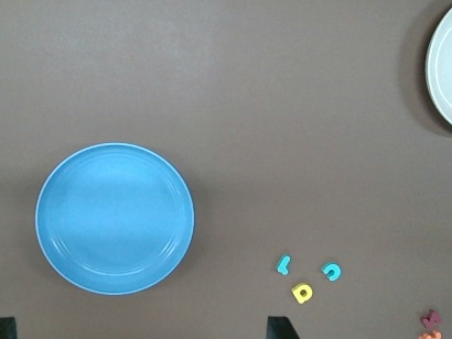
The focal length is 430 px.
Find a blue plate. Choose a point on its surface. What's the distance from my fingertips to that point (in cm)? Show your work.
Where the fingertips would meet: pixel (143, 326), depth ≈ 16.4 cm
Blue plate: pixel (114, 205), depth ≈ 55.7 cm
Forward = object depth − fingertip depth = 55.7 − 16.4 = 39.3 cm
Right of the fingertips ≈ -6.2 cm
Down from the fingertips ≈ -1.0 cm
Distance = √(forward² + right² + down²) = √(39.3² + (-6.2)² + (-1.0)²) = 39.8 cm
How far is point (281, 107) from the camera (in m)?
0.56
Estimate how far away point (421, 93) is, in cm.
57.7
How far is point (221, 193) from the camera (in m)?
0.57
